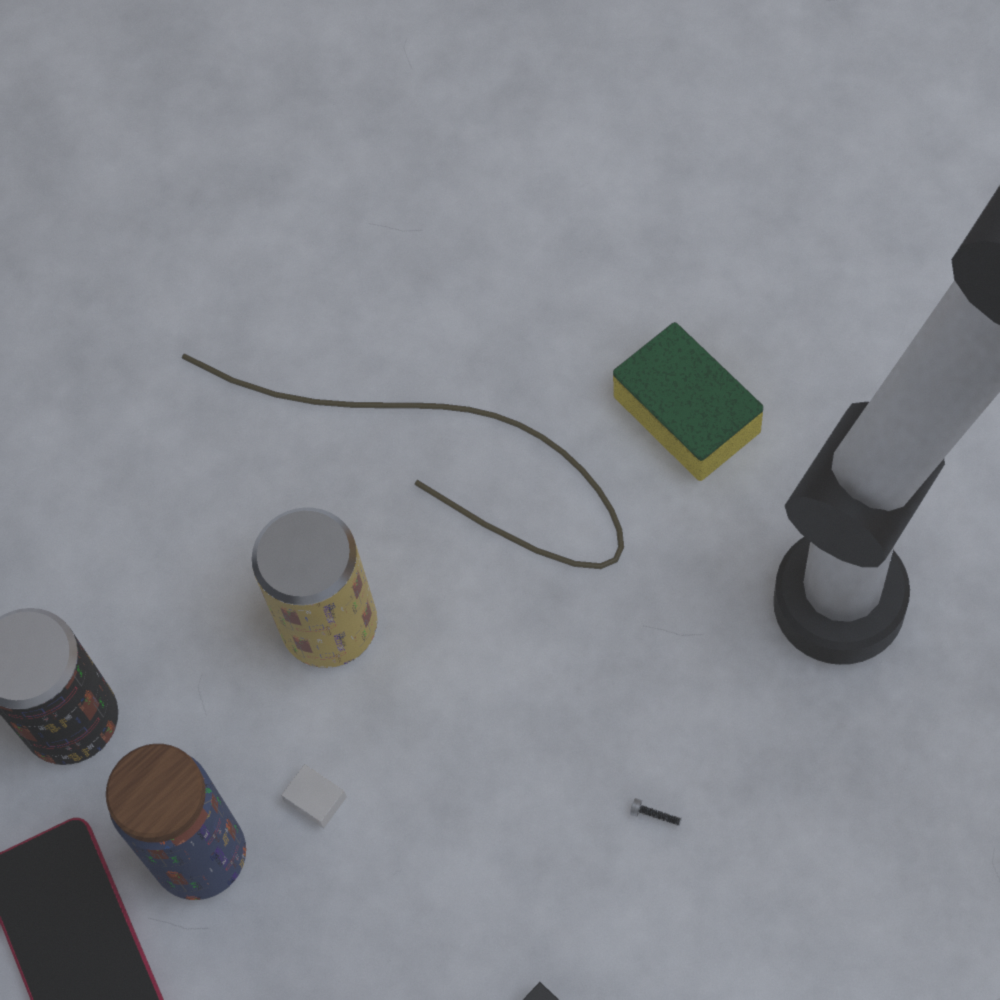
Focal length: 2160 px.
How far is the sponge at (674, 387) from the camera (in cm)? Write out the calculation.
Actual size: about 9.7 cm
Opposite edges: (637, 350), (738, 450)
Size in the image = sqrt((738 - 637)^2 + (450 - 350)^2) = 142 px
Distance = focal length * actual size / size in the image = 2160 * 9.7 / 142 = 147.5 cm
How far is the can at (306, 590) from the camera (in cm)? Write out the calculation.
Actual size: about 6.4 cm
Opposite edges: (267, 603), (364, 572)
Size in the image = sqrt((364 - 267)^2 + (603 - 572)^2) = 102 px
Distance = focal length * actual size / size in the image = 2160 * 6.4 / 102 = 135.5 cm
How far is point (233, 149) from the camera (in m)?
1.617
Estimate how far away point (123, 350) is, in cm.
155.1
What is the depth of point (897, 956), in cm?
133.7
